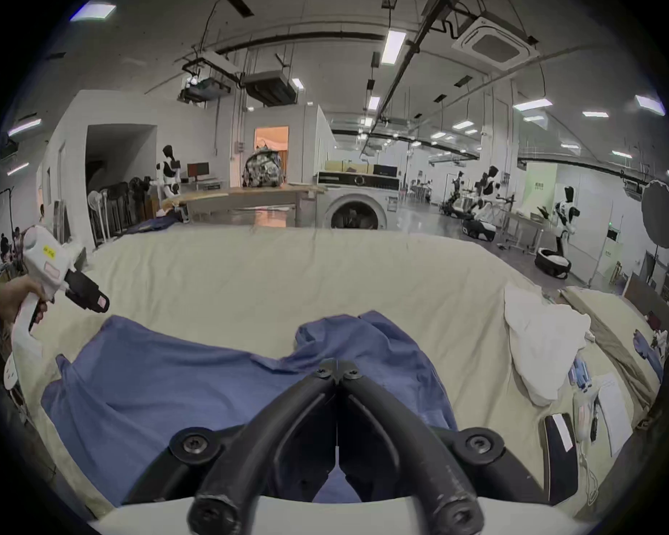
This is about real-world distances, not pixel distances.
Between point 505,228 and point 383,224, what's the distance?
5.3 meters
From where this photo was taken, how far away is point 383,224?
1.5 meters
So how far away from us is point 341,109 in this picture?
6.4 meters
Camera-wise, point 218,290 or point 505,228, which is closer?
point 218,290
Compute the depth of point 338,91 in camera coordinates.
5.9 meters
